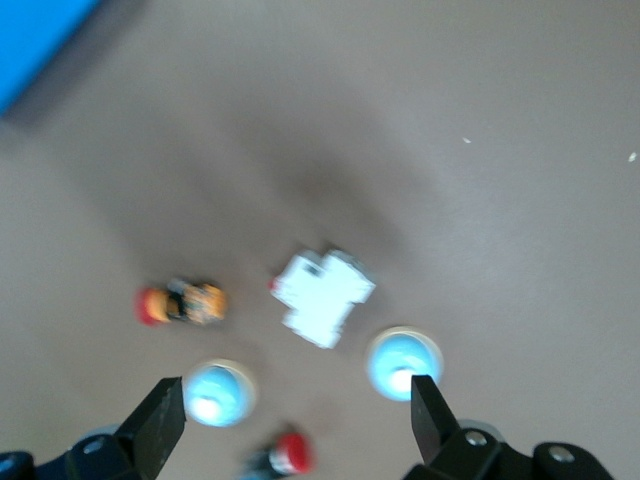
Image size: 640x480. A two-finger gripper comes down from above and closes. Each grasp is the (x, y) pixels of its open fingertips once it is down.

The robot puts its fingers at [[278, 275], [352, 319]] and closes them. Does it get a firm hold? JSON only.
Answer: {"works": true}

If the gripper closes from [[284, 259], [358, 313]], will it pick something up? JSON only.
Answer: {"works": true}

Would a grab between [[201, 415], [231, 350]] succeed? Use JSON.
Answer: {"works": true}

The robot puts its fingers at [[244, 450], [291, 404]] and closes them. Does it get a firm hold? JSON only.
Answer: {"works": false, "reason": "misses"}

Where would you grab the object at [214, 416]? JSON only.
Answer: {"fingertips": [[207, 359], [242, 418]]}

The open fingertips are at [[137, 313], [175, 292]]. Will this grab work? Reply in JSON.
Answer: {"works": false, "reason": "finger_hits_object"}

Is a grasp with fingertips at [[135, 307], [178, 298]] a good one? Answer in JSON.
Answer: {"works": false, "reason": "finger_hits_object"}

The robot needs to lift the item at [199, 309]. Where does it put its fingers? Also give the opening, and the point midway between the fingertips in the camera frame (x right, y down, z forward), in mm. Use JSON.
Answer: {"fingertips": [[182, 270], [189, 323]], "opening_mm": 56, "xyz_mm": [-138, 57, 392]}

